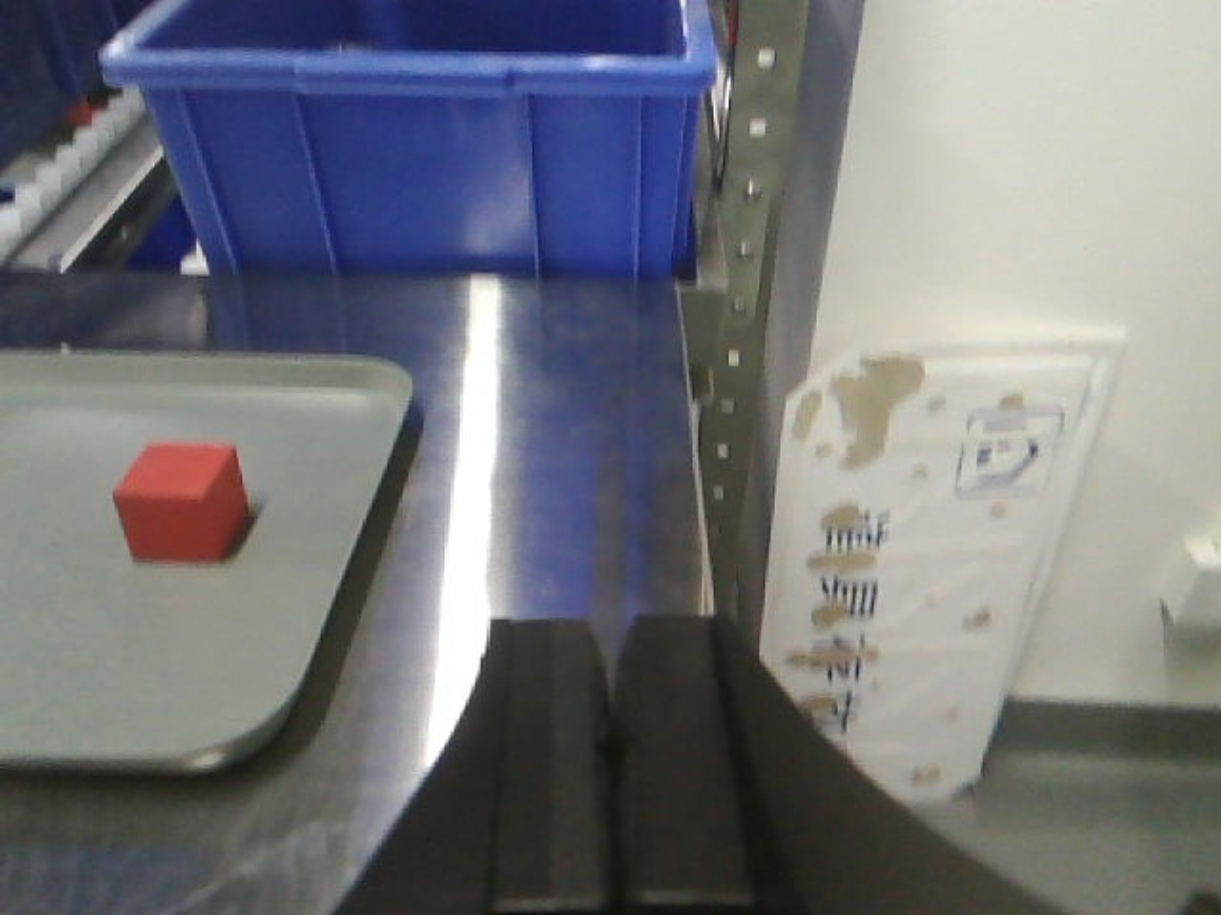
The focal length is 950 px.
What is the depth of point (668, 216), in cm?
60.1
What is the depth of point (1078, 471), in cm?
94.7
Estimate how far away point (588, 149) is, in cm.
56.8
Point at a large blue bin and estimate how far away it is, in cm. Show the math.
Pixel: (346, 134)
Edges: (163, 138), (695, 138)
Size in the image = 695 - 163 = 532 px
Physical size ≈ 31.9 cm
Depth = focal length * physical size / size in the image = 950 * 31.9 / 532 = 57.0 cm
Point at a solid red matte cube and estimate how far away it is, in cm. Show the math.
Pixel: (180, 500)
Edges: (181, 443), (181, 561)
Size in the image = 561 - 443 = 118 px
Physical size ≈ 4.6 cm
Depth = focal length * physical size / size in the image = 950 * 4.6 / 118 = 37.0 cm
